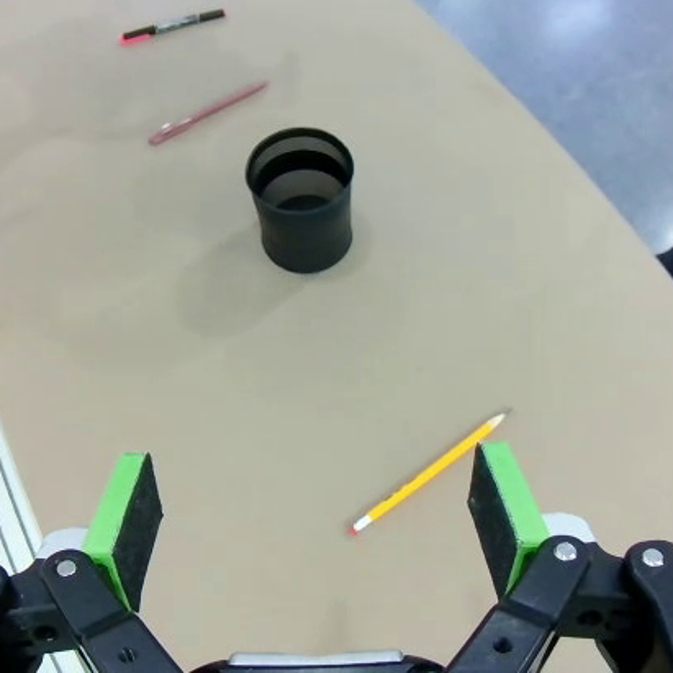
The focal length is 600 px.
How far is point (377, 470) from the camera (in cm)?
44.3
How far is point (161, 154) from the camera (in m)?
0.587
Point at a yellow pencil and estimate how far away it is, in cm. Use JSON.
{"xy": [400, 496], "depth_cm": 42.7}
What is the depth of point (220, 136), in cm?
59.1
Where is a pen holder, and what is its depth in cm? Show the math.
Pixel: (298, 169)
Opposite edges: (299, 128), (299, 272)
Span in pixels = 272 - 128 = 144 px
True span ≈ 12.3 cm
Depth = focal length * true span / span in pixels = 600 * 12.3 / 144 = 51.2 cm
